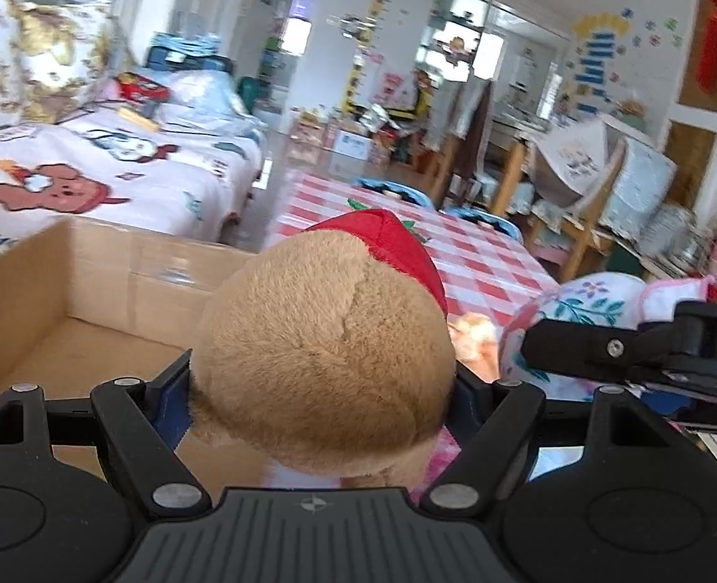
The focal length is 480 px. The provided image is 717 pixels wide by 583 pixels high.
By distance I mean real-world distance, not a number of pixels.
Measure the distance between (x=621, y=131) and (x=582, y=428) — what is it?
6.554ft

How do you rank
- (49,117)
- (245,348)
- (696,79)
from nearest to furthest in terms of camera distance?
(245,348)
(49,117)
(696,79)

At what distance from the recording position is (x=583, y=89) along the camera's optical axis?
271.1 cm

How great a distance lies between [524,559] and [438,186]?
270.7cm

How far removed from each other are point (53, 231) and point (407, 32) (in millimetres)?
4058

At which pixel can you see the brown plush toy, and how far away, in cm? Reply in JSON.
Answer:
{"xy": [326, 344], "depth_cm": 10.4}

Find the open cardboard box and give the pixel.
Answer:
[27, 299]

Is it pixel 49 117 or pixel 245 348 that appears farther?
pixel 49 117

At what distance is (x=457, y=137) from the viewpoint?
2.318 metres

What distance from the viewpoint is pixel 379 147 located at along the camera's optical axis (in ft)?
12.821

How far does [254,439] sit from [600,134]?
201.7 cm

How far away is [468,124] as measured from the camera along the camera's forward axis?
2.159 meters

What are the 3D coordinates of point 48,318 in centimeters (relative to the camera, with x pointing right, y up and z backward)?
(-23.4, -2.6, -30.2)

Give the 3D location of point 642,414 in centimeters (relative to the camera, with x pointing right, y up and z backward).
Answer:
(5.8, -2.6, -8.0)

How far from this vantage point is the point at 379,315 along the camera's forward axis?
0.109m

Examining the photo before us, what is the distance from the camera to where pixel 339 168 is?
3.649 m

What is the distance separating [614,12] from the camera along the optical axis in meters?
2.355

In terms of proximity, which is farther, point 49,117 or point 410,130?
point 410,130

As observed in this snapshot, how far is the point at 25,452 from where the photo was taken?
0.060 metres
